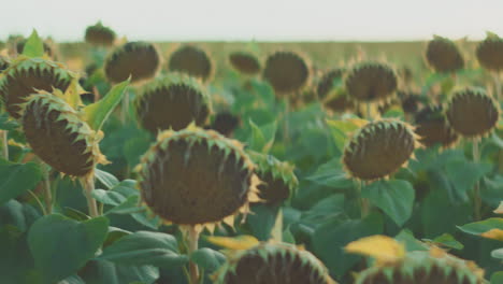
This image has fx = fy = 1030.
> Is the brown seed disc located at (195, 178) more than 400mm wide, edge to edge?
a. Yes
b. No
b. No
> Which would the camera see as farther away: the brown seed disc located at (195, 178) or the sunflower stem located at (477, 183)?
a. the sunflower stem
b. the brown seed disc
a. the sunflower stem
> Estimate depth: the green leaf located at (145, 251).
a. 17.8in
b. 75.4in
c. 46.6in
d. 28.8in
b. 75.4in
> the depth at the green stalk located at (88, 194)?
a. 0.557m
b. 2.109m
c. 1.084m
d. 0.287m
b. 2.109m
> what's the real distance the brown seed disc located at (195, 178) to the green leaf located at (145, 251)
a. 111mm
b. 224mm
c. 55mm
b. 224mm
